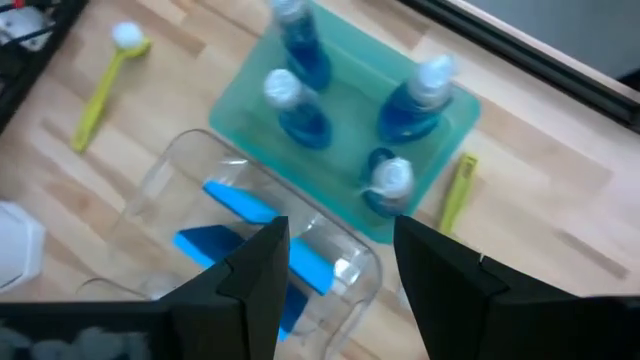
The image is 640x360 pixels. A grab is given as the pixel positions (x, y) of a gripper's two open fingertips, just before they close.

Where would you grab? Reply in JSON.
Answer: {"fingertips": [[424, 47], [430, 128]]}

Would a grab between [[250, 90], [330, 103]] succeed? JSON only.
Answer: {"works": true}

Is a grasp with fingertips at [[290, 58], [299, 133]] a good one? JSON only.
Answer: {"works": true}

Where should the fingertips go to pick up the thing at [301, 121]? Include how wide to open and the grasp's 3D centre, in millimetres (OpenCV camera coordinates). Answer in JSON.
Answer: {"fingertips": [[291, 133], [302, 63]], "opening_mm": 65, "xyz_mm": [-19, -72, 292]}

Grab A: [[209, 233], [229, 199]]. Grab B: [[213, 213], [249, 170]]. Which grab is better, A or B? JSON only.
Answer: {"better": "B", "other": "finger_hits_object"}

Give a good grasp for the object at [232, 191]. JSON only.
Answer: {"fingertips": [[233, 217], [254, 184]]}

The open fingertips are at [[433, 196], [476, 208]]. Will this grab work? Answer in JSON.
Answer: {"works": true}

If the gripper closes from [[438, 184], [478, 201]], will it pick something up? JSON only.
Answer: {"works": true}

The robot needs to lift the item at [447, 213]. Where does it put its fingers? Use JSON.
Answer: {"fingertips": [[438, 193], [472, 207]]}

